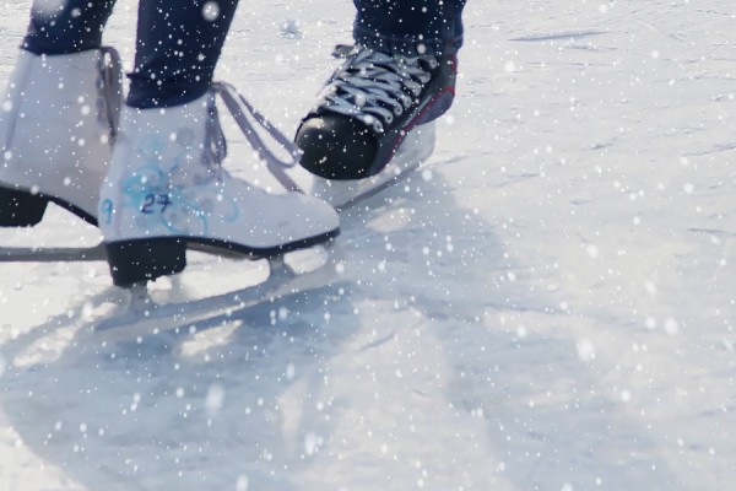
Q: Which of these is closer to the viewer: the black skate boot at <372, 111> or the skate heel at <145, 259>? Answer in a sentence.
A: The skate heel is closest.
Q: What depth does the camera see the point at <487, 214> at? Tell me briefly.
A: 2.24m or so.
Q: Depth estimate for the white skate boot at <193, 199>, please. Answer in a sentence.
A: The camera is 1.93m from the white skate boot at <193, 199>.
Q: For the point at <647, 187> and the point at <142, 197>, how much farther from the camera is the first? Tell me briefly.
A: Roughly 0.40m.
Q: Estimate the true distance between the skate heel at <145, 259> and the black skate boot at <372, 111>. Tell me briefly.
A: roughly 0.48m
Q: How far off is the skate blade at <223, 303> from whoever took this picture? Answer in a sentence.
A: I'd estimate 1.96m.
